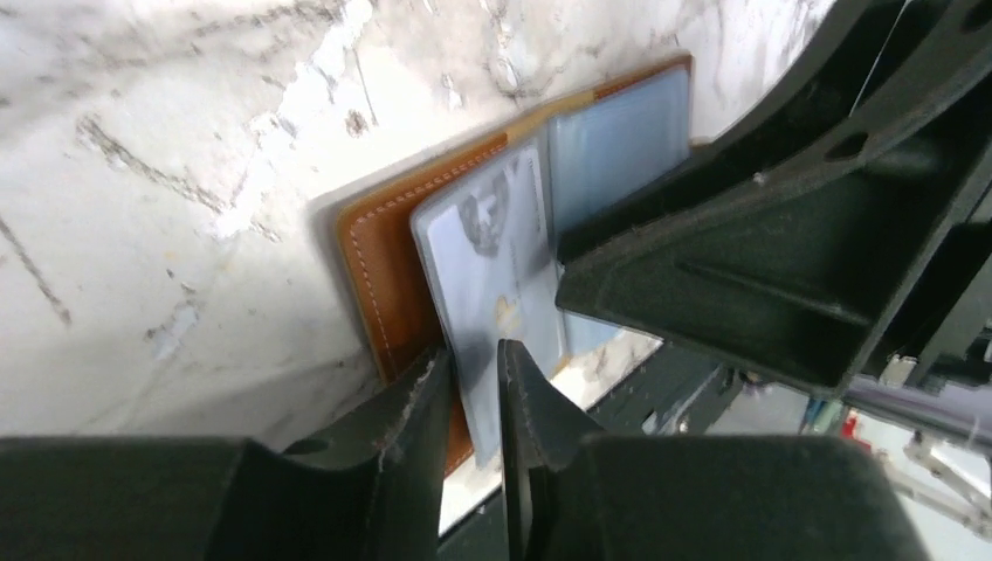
Looking at this photo, which direction (right or left) should the gripper shift to line up with the brown card holder near (384, 268)?
Answer:
left
If the gripper's fingertips can go 0.055 meters, is the silvery-white card near (480, 222) close enough to reach in a straight line?
Answer:
Yes.
